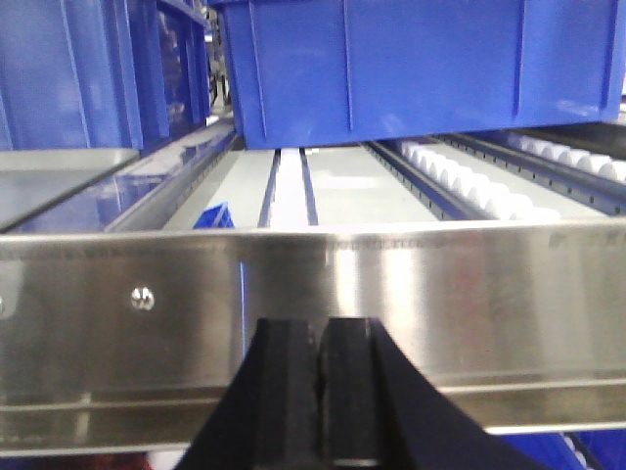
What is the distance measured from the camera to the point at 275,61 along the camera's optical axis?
54.6 cm

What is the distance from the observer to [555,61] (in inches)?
21.21

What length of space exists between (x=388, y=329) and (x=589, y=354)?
86mm

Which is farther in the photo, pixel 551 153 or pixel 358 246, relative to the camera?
pixel 551 153

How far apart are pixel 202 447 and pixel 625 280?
0.621 ft

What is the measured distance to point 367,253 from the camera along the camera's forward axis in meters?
0.192

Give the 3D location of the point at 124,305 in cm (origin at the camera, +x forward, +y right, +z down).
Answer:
(19.0, -7.3, 3.3)

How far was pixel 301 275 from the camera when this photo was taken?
19.0 cm

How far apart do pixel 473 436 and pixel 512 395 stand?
157 mm

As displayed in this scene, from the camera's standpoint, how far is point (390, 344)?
0.319ft

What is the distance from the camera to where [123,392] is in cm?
19.8

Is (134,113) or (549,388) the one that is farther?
(134,113)

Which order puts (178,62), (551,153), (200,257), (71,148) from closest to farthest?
(200,257), (71,148), (551,153), (178,62)

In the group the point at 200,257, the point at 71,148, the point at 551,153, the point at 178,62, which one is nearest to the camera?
the point at 200,257

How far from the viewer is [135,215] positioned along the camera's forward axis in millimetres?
277

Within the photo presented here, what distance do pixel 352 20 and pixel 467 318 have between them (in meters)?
0.422

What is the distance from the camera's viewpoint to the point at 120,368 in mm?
196

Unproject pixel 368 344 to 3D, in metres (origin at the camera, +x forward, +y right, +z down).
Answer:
(0.098, 0.011, 0.025)

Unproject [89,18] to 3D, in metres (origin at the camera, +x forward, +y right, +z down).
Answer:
(0.389, -0.178, -0.161)

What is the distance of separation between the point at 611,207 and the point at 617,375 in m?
0.225

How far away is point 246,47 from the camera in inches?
21.41

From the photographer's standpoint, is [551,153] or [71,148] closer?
[71,148]

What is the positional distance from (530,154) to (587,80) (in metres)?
0.104
